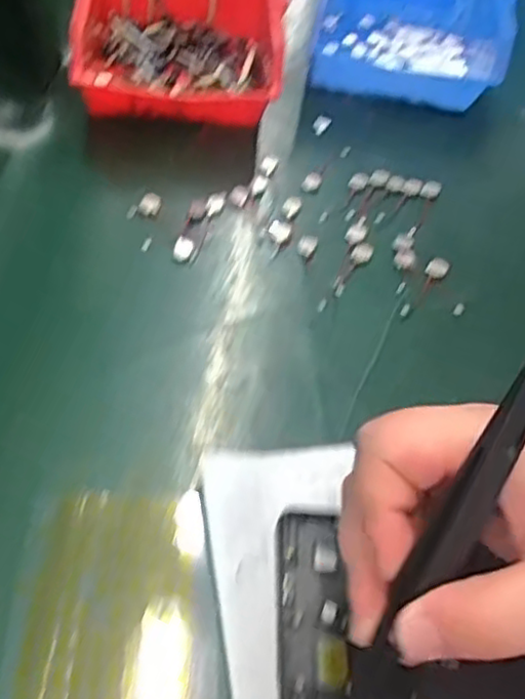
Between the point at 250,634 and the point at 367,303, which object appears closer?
the point at 250,634

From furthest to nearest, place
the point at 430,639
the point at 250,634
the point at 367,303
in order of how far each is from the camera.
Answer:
the point at 367,303 → the point at 250,634 → the point at 430,639

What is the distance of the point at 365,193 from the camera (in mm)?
407

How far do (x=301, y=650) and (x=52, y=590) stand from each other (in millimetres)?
92

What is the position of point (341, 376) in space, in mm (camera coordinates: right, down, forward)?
(37, 12, 329)

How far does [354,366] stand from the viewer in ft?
1.095

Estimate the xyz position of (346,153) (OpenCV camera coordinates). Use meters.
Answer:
(0.052, -0.123, 0.432)

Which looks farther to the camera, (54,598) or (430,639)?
(54,598)

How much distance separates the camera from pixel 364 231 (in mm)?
388

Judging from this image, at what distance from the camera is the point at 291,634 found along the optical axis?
25.6 centimetres

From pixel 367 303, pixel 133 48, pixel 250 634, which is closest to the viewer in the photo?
pixel 250 634

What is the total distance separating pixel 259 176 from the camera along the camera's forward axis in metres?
0.399

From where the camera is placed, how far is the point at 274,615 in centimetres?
25.8

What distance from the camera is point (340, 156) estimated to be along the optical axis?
0.430 metres

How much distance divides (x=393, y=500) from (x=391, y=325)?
151 millimetres

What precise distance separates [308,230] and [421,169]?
100 mm

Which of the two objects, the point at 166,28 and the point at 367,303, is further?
the point at 166,28

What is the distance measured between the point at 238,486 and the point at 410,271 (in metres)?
0.161

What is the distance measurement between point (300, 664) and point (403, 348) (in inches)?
6.04

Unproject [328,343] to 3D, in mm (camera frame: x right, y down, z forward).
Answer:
(32, -3, 341)

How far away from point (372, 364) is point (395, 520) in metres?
0.128

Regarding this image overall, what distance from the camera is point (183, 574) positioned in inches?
10.33

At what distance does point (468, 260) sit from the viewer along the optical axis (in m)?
0.385
